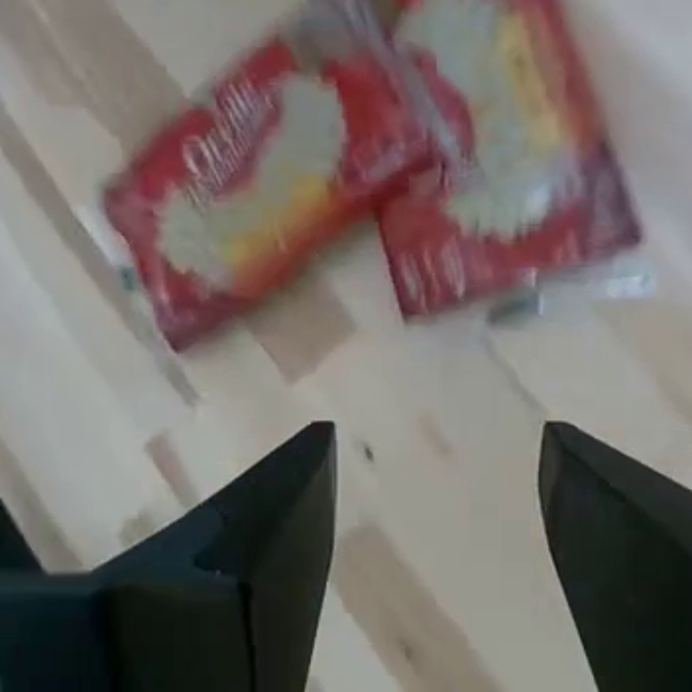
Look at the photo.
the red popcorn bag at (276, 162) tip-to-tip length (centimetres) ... 17
